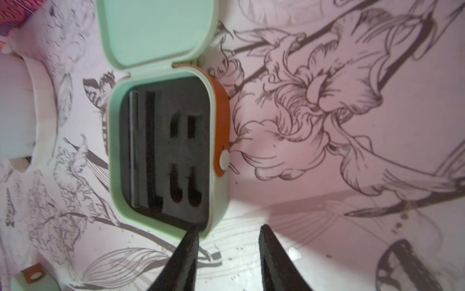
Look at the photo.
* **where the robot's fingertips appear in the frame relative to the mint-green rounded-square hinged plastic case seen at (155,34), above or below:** below
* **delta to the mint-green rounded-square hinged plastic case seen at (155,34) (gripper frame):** left: 0.055 meters, then up: 0.100 meters, then forward: 0.078 meters
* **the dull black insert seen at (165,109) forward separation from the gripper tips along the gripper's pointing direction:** 0.055 meters
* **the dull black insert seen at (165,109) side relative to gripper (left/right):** left
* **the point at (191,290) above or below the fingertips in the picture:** below
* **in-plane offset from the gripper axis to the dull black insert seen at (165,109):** left: 0.048 meters, then up: 0.054 meters
